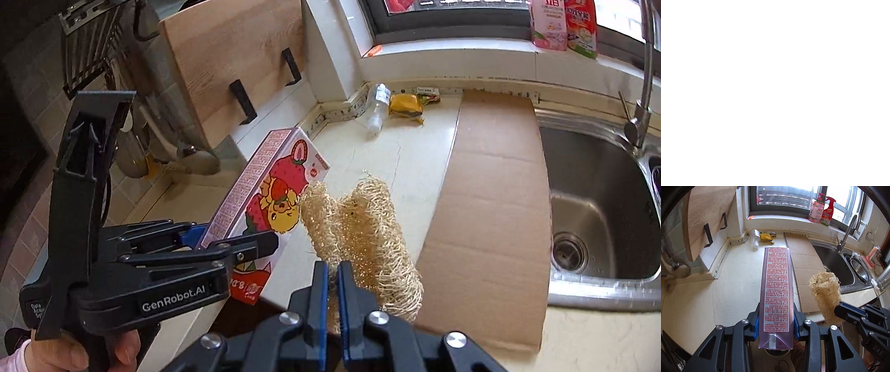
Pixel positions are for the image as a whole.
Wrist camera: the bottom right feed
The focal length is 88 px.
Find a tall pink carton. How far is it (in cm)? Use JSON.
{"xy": [777, 286], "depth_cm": 9.6}
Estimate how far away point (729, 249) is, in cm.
42.0
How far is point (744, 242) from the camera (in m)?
0.458
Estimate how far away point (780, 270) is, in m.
0.104
